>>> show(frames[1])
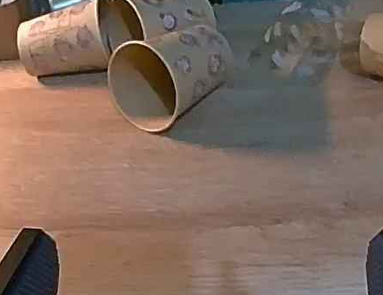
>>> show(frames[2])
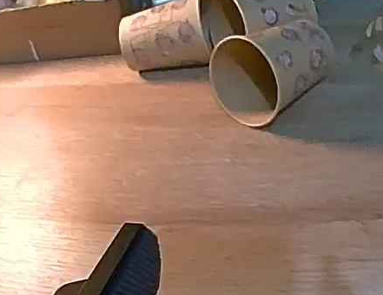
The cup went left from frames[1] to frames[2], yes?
no
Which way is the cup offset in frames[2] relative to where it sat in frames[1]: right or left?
right
